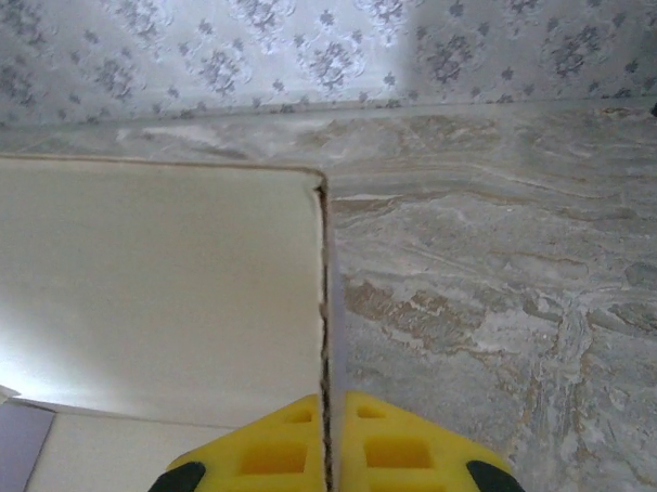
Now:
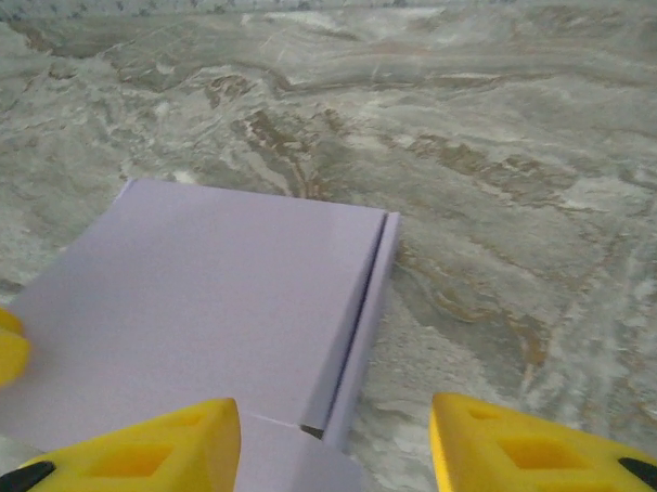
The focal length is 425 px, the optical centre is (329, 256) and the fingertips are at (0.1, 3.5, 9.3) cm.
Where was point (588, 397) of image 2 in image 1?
out of view
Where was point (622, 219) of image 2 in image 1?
[535, 360]
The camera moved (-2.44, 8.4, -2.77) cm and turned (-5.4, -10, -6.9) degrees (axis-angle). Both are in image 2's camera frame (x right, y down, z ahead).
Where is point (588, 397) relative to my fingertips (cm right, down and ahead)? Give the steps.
Same point in image 1: out of view, so can't triangulate
Estimated depth ≈ 22.3 cm
Right of the camera = (x − centre x) × depth / focal length = (588 − 329) × 22.3 / 425 = 13.6 cm
Down from the camera = (y − centre y) × depth / focal length = (397 − 256) × 22.3 / 425 = 7.4 cm
From the fingertips = (right, down, depth) − fingertips = (13.6, 7.4, 22.3) − (0.1, 3.5, 9.3) = (13.5, 3.9, 13.0) cm
Is that point where the fingertips would close? no
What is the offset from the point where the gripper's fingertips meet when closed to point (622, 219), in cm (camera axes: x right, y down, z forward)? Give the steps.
Same point in image 1: (535, 360)
Lens distortion: small
Without the rotation = (535, 360) rotated by (5.4, 10, 6.9) degrees = (616, 357)
Disparity in y = 357 − 219 = 138 px
Pixels from centre = 357 − 256 = 101 px
Depth = (focal length × move down − pixels from centre × move ahead) / disparity = (425 × 8.4 − 101 × (-2.77)) / 138 = (3570 − (-279.77)) / 138 = 3849.77 / 138 = 27.9 cm
Right of the camera ≈ 19.5 cm
Down from the camera ≈ -2.5 cm
From the fingertips = (right, down, depth) − fingertips = (19.5, -2.5, 27.9) − (0.1, 3.5, 9.3) = (19.4, -6.0, 18.6) cm
Is that point where the fingertips would close? no
